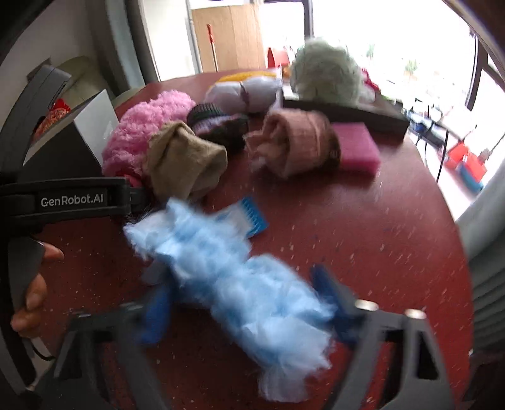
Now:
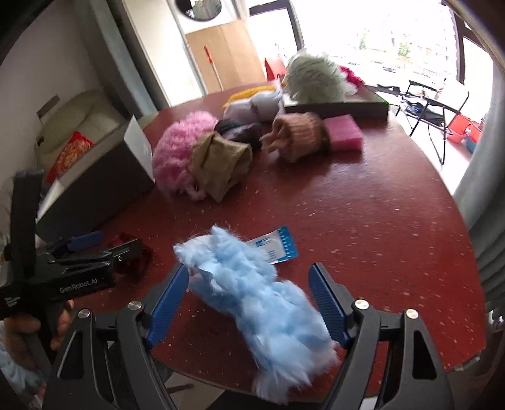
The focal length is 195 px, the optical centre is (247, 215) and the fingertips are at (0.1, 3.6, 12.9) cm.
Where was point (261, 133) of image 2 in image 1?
[247, 129]
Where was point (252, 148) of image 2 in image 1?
[229, 152]
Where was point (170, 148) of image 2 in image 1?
[123, 137]
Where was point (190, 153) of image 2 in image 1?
[147, 147]
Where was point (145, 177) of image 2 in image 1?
[96, 168]
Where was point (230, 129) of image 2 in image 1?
[207, 118]
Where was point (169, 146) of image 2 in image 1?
[122, 134]
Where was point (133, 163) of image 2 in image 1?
[84, 151]
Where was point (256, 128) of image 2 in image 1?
[241, 122]
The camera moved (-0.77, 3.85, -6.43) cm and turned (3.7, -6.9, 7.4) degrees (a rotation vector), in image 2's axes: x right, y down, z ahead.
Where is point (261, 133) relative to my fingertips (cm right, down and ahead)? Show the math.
Match in image 1: (247, 129)
Lens distortion: too large to triangulate
Depth by eye ≈ 25.6 cm
Right of the camera ≈ 2.0 cm
Down from the camera ≈ -11.6 cm
Offset = (right, down, depth) − fingertips = (2.0, -11.6, 25.6) − (0.1, 3.6, 12.9) = (1.9, -15.2, 12.7) cm
Would the fingertips close on that exact spot? no
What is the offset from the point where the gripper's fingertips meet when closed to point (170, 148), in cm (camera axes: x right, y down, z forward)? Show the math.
Match in image 1: (123, 137)
Lens distortion: too large to triangulate
Depth by eye ≈ 23.5 cm
Right of the camera ≈ -10.3 cm
Down from the camera ≈ -9.0 cm
Offset = (right, down, depth) − fingertips = (-10.3, -9.0, 23.5) − (0.1, 3.6, 12.9) = (-10.4, -12.6, 10.6) cm
Would the fingertips close on that exact spot? no
